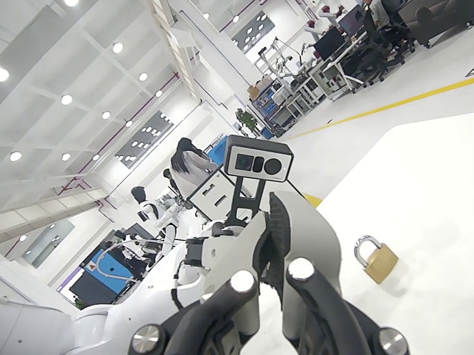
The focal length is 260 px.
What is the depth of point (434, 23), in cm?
283.2
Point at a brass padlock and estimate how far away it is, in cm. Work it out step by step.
Position in the image: (378, 265)
Endpoints: (363, 267), (386, 245)
Size in pixels = √((386 − 363)² + (267 − 245)²) = 32 px
True size ≈ 4.0 cm
Distance from the camera = focal length × true size / size in pixels = 260 × 4.0 / 32 = 32.5 cm
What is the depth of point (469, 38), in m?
2.43
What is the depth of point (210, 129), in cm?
607.3
